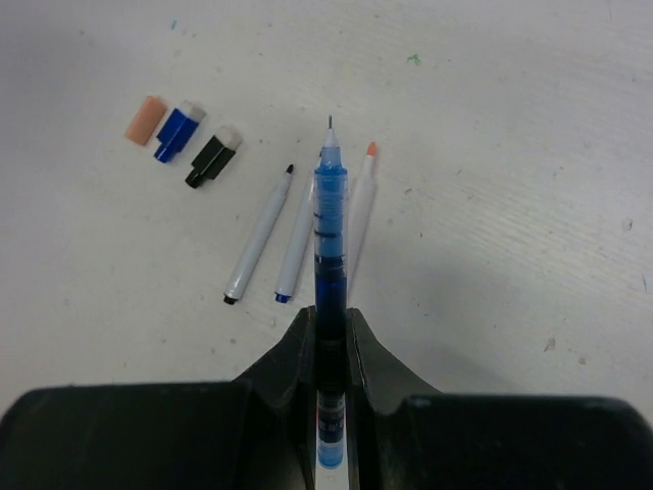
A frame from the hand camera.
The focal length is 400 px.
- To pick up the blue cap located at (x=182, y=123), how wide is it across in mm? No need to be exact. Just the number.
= 15
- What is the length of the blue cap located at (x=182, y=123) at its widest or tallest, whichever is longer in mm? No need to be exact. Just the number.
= 39
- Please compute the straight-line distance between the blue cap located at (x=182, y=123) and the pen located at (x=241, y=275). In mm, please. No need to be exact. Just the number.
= 98
